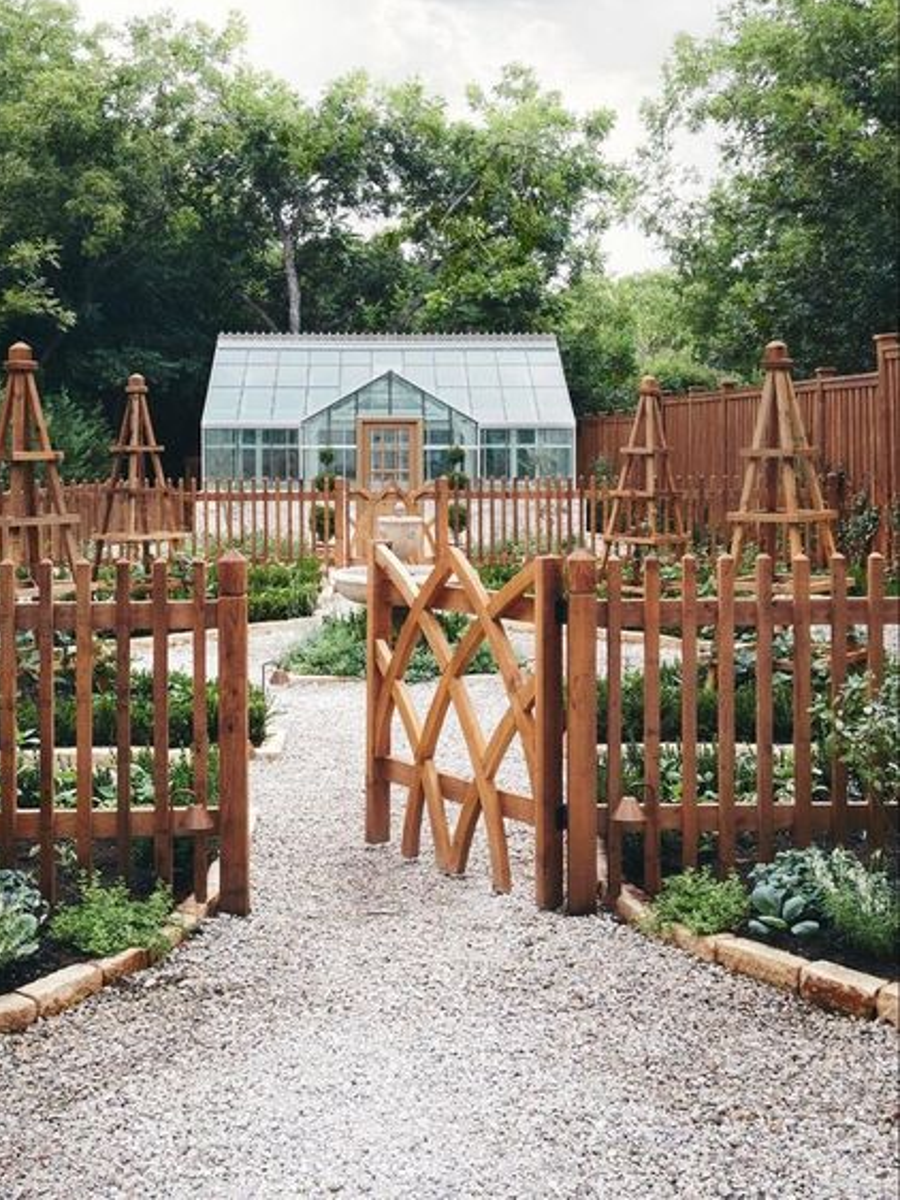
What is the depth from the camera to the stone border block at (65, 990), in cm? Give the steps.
Edge pixels: (33, 1003), (101, 972)
True size across the line of sight ~ 21.7 cm
Size in the image = sqrt((101 - 33)**2 + (1003 - 972)**2) = 75 px
Focal length ~ 1400 px
Distance from the camera = focal length * true size / size in the image = 1400 * 21.7 / 75 = 405.1 cm
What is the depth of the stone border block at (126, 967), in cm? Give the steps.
Edge pixels: (100, 973), (149, 955)
True size across the line of sight ~ 16.2 cm
Size in the image = sqrt((149 - 100)**2 + (973 - 955)**2) = 52 px
Distance from the camera = focal length * true size / size in the image = 1400 * 16.2 / 52 = 436.2 cm
